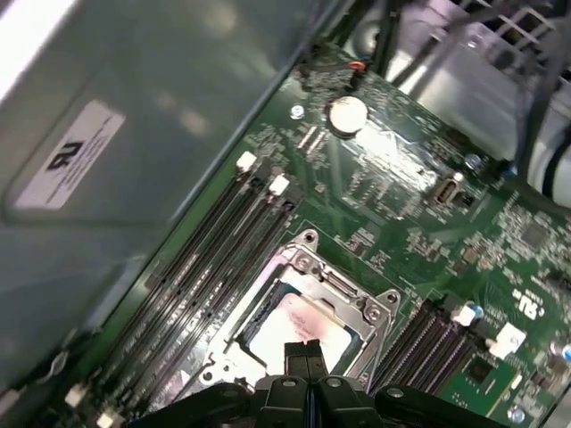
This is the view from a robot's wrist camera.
Is the flat-lying cover @ (344,290) more distant from the camera than 12 centimetres?
Options: Yes | No
-> Yes
Find the distance between the surface at (189,229) and the camera.
Options: 19 centimetres | 36 centimetres
-> 19 centimetres
Give an estimate of the distance between the surface at (497,218) and the flat-lying cover @ (344,290).
Options: 25 centimetres | 15 centimetres | 9 centimetres | 6 centimetres
-> 9 centimetres
